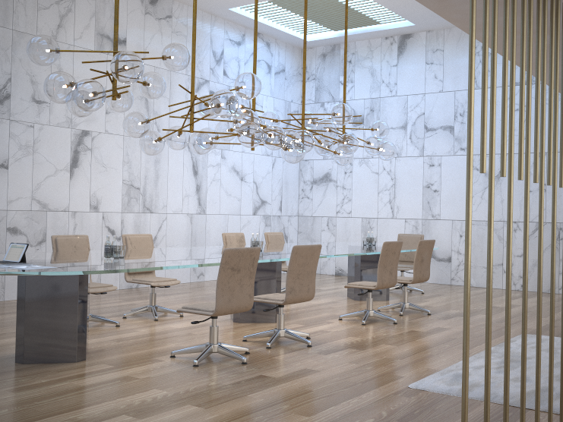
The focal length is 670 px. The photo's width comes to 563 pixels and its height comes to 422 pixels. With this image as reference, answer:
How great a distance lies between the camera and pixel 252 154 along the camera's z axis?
45.0ft

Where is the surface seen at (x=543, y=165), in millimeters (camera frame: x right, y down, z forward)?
(1262, -221, 3202)

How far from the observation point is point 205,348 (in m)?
5.88

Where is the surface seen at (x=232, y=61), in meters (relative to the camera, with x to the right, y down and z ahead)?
(-0.96, -2.93, 13.14)

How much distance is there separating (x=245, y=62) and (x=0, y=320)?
7507mm

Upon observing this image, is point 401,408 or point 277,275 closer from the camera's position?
point 401,408

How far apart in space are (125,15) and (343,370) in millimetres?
7655

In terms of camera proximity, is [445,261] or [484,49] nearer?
[484,49]

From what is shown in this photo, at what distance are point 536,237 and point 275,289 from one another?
6.12 meters

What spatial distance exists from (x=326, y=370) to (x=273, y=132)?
9.52 feet

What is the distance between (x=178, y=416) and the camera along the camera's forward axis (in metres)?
4.28

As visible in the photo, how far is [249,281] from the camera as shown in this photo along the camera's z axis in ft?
19.6

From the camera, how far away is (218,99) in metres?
6.65

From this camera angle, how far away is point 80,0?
1030cm

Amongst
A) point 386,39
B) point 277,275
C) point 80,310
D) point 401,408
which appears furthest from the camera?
point 386,39

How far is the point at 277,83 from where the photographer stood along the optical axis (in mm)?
14347

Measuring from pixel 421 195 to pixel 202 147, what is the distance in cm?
655

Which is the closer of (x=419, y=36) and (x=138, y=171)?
(x=138, y=171)

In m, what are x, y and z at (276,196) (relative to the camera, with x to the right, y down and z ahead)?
(-0.11, -0.32, 14.37)

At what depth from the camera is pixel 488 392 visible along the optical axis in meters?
2.62

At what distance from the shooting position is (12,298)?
9502mm

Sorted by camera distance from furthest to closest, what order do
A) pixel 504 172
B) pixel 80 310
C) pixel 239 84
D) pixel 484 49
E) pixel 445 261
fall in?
pixel 445 261, pixel 239 84, pixel 80 310, pixel 504 172, pixel 484 49

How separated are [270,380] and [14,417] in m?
1.86
